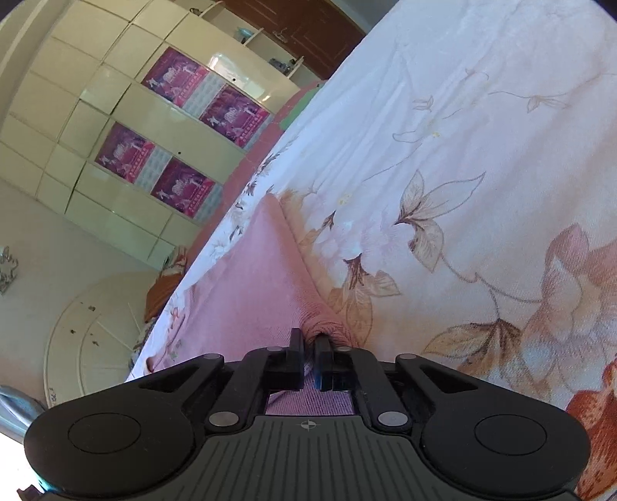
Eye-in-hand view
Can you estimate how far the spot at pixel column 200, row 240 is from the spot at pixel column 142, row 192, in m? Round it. 0.8 m
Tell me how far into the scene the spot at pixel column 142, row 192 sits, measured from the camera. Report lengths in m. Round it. 2.1 m
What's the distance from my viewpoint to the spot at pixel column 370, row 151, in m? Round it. 0.2 m
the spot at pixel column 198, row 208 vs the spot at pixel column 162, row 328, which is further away the spot at pixel column 198, row 208
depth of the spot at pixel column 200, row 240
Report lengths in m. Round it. 1.9 m
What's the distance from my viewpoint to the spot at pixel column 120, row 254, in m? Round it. 2.1 m
